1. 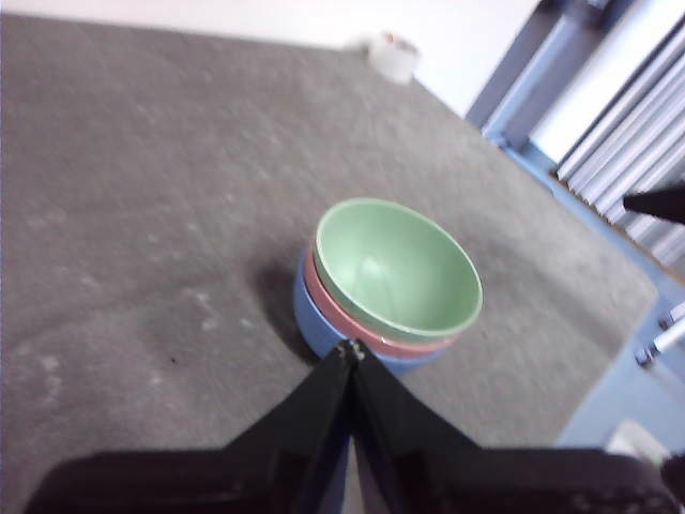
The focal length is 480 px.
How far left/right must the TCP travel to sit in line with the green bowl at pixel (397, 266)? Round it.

Roughly 0.05 m right.

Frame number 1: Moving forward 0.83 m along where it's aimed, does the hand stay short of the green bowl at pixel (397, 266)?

No

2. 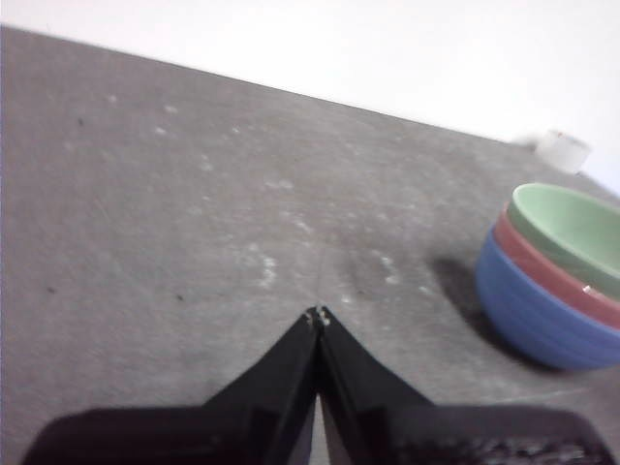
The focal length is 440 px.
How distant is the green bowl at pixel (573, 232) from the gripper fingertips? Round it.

Estimated at 0.38 m.

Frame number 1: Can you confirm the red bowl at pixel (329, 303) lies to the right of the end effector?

No

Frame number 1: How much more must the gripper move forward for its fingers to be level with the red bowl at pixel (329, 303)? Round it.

0.21 m.

